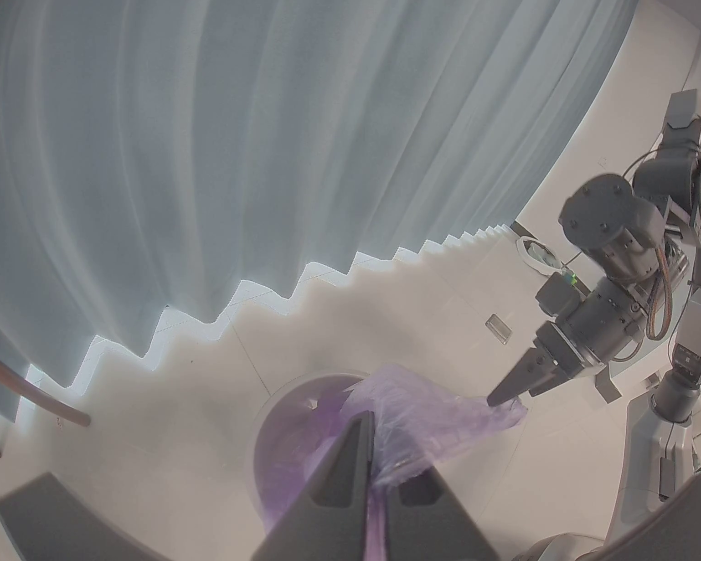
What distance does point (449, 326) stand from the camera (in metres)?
0.76

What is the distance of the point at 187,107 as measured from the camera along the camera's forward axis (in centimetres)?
20.7

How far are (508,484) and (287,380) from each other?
0.65m

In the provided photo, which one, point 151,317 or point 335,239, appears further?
point 335,239

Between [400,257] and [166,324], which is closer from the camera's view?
[166,324]

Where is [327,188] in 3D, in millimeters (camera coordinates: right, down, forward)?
(-58, -224, 558)

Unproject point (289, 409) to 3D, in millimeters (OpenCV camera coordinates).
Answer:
(-78, 157, 264)

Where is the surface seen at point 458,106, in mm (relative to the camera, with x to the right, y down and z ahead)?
(264, -444, 482)

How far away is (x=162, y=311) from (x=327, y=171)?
499 millimetres

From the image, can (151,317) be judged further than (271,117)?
Yes

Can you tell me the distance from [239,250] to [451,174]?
691mm

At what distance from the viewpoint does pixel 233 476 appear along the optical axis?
32.5 centimetres

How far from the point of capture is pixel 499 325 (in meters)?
0.86

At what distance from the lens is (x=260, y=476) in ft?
0.65

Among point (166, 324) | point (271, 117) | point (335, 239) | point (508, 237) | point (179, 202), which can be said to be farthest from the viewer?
point (508, 237)

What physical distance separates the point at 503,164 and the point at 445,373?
0.93m

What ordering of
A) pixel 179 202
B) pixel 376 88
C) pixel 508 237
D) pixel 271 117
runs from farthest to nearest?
1. pixel 508 237
2. pixel 376 88
3. pixel 271 117
4. pixel 179 202

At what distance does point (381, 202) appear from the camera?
27.37 inches

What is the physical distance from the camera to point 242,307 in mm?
590

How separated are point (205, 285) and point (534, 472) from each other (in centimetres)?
98.8

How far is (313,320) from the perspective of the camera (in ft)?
2.07

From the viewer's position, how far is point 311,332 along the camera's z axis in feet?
1.97

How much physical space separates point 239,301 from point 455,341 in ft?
2.20
